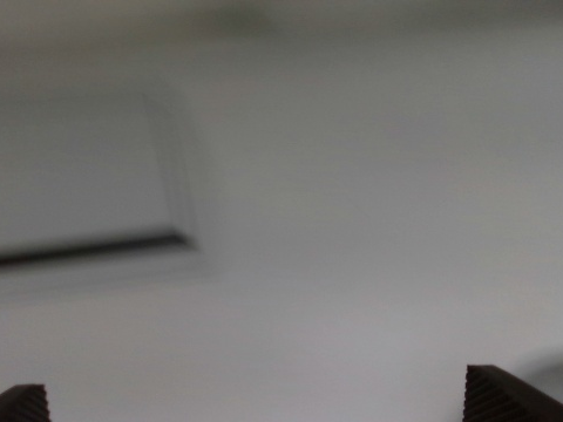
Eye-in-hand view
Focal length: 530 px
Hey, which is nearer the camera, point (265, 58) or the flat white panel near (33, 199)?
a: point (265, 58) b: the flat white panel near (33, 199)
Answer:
b
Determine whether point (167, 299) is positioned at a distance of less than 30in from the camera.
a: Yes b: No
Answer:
a
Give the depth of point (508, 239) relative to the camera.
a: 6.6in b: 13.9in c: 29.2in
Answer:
b
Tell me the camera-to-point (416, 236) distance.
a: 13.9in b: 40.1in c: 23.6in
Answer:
a
